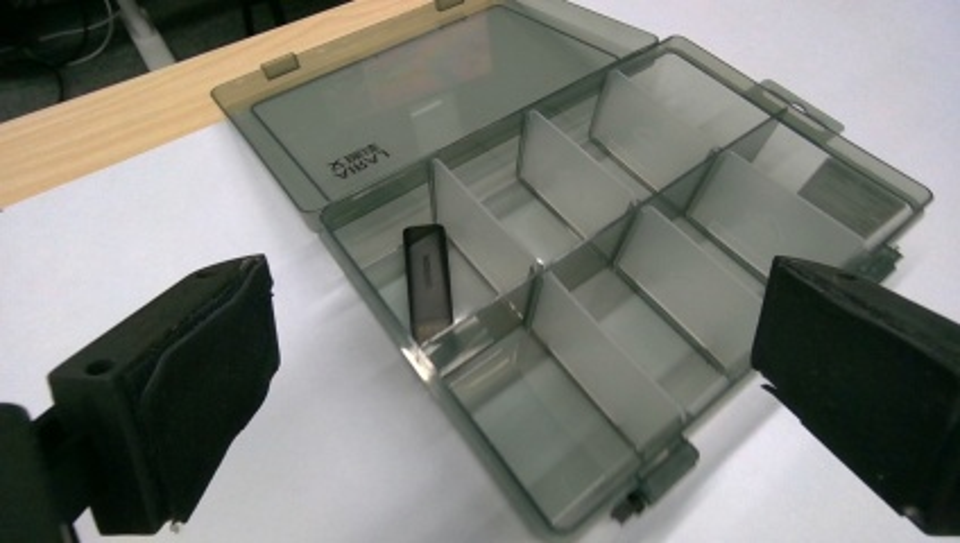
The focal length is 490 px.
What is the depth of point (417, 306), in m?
0.190
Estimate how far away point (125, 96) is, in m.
0.288
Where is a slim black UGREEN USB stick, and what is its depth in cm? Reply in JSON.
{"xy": [424, 238], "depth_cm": 20.6}
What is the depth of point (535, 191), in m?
0.232
